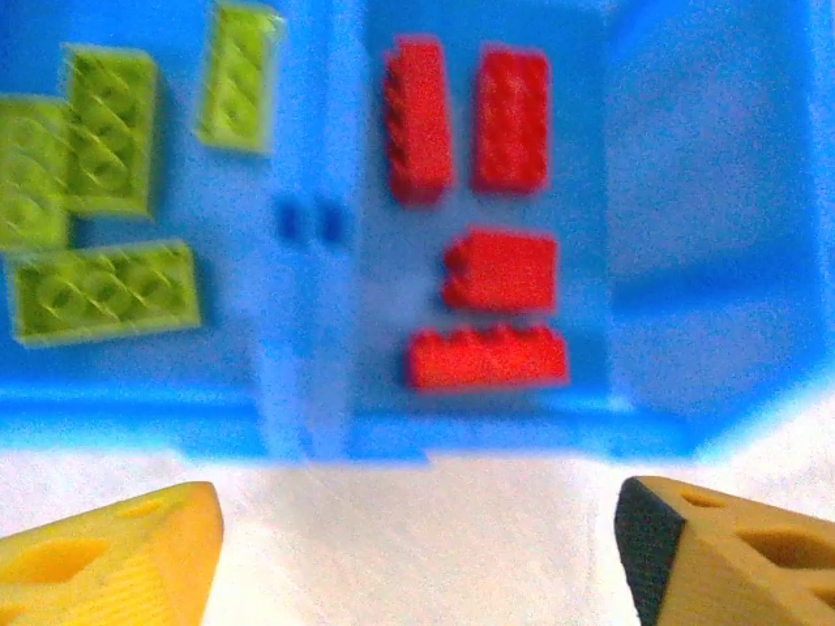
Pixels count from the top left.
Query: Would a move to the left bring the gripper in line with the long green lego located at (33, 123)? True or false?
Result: true
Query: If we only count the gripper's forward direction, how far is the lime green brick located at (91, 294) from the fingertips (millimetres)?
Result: 112
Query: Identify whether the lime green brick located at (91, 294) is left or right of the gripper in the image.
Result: left
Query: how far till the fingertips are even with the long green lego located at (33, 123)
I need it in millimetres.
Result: 152
